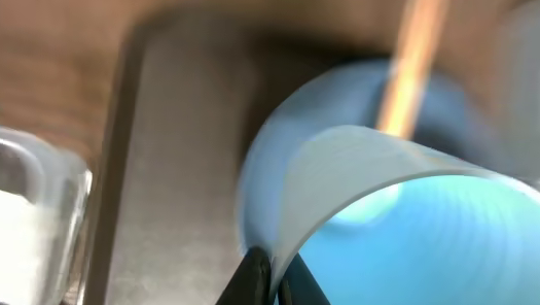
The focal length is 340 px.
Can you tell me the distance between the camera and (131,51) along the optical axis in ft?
0.77

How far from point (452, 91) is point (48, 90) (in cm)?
28.9

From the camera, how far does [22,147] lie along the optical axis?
13.7 cm

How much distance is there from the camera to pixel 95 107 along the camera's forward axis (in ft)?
0.76

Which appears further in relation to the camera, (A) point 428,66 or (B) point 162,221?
(A) point 428,66

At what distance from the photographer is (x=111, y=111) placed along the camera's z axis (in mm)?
233

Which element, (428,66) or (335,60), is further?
(428,66)

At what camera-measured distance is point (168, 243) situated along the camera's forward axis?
9.63 inches

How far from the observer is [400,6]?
289 millimetres

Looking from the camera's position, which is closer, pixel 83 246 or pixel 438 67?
pixel 83 246

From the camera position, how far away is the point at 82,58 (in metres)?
0.23

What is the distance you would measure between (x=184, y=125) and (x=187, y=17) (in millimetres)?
80

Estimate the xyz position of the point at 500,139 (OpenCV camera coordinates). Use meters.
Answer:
(0.218, -0.012, 0.314)

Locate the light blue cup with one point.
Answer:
(431, 229)

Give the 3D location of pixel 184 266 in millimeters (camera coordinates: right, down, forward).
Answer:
(-63, 84, 247)

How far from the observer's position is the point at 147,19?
0.24 meters

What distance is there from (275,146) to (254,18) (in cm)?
11.1
